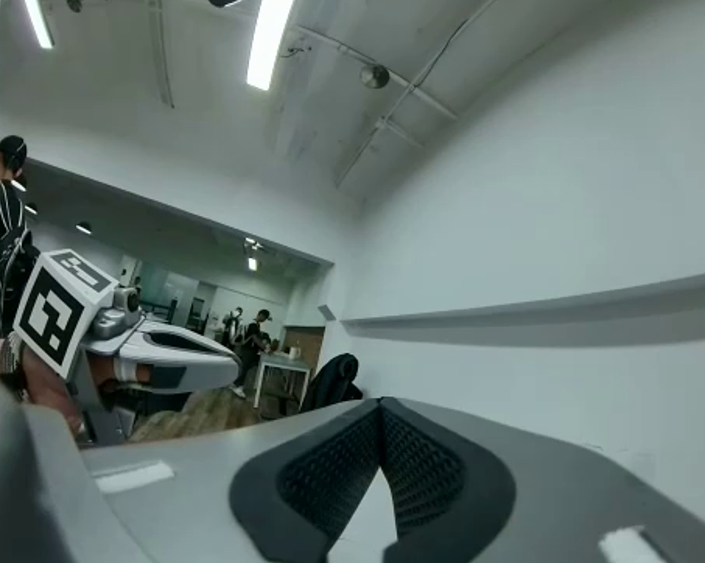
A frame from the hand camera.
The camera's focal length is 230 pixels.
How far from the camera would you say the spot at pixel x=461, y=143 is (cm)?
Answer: Estimated at 143.8 cm.
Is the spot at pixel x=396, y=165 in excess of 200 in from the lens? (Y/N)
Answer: N
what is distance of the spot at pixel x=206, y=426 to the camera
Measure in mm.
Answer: It's roughly 2289 mm from the lens.
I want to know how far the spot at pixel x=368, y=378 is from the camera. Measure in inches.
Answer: I'd estimate 78.1 in.
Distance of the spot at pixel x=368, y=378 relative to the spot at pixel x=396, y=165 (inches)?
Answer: roughly 88.8 in
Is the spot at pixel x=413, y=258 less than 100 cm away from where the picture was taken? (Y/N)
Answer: N
